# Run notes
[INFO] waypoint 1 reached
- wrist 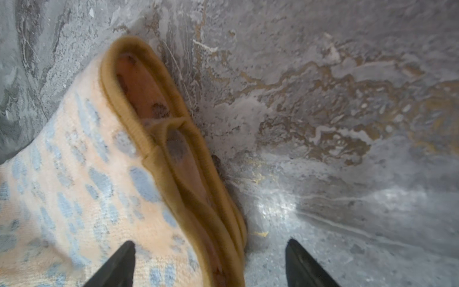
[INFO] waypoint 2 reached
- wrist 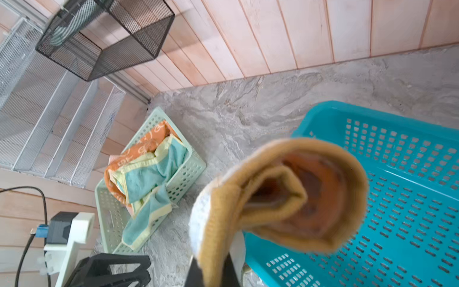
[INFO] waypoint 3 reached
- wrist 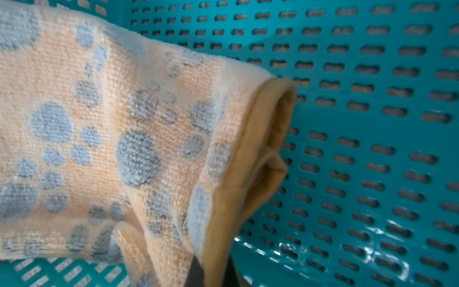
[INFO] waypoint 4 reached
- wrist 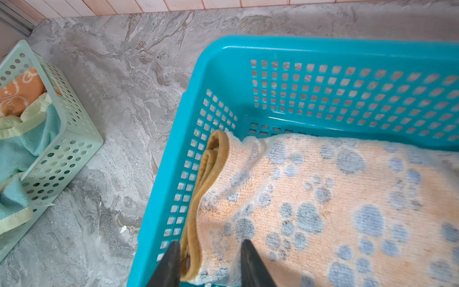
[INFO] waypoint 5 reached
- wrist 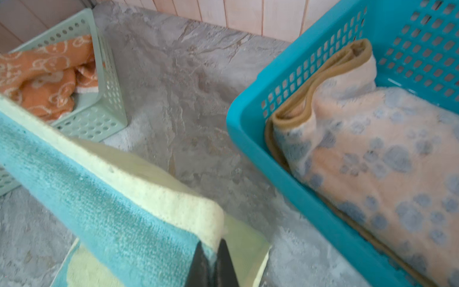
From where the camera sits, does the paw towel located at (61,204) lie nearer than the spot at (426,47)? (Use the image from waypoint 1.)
no
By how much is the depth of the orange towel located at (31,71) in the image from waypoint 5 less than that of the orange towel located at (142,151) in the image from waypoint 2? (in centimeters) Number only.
25.8
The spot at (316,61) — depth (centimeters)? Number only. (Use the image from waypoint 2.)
47.9
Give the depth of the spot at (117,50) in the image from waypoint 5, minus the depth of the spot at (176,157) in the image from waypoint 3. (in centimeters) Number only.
32.9
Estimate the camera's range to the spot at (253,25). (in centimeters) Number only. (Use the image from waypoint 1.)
9.9
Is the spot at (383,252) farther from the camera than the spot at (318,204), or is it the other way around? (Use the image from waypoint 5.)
spot at (383,252)
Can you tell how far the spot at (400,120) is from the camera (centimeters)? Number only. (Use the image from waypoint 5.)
24.7
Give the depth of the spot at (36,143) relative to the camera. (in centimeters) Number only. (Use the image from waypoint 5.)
13.7
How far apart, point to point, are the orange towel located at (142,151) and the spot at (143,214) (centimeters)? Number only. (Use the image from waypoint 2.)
19.9
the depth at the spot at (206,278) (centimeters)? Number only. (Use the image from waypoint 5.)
7.2
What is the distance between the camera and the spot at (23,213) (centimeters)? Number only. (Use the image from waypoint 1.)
20.1
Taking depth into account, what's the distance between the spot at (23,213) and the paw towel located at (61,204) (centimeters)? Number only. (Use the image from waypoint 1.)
9.1
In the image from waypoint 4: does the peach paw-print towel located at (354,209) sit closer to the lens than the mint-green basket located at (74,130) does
yes
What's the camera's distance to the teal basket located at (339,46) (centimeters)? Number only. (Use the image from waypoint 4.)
16.1
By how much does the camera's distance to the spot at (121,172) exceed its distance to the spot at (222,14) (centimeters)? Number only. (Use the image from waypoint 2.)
11.4
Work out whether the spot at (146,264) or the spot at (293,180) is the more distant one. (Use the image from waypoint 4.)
spot at (293,180)
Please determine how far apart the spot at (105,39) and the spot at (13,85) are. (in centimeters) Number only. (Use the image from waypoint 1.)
19.1
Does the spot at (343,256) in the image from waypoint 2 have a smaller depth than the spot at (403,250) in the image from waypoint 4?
no
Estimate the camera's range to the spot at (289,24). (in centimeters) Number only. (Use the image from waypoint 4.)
30.0
